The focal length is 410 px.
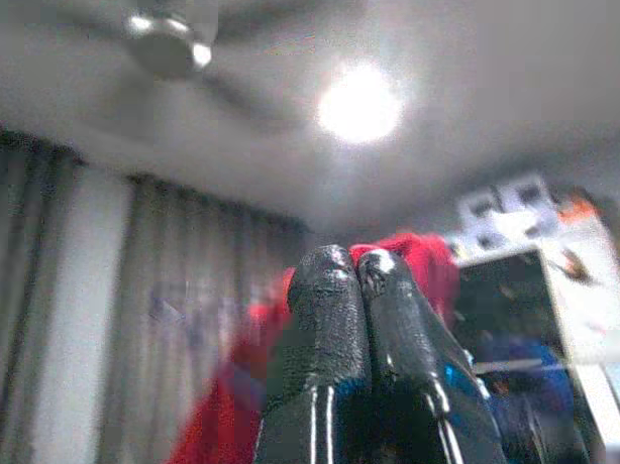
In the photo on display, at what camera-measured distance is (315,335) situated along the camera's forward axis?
0.205ft

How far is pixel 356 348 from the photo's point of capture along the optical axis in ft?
0.197

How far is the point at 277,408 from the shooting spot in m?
0.058

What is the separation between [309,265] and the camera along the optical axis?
0.084 meters

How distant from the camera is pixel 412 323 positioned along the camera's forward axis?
0.064m

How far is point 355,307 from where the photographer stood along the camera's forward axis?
0.068 metres

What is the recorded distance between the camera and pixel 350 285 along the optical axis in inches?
2.88

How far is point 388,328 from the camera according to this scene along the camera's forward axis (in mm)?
64

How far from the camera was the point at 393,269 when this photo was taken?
0.079 m
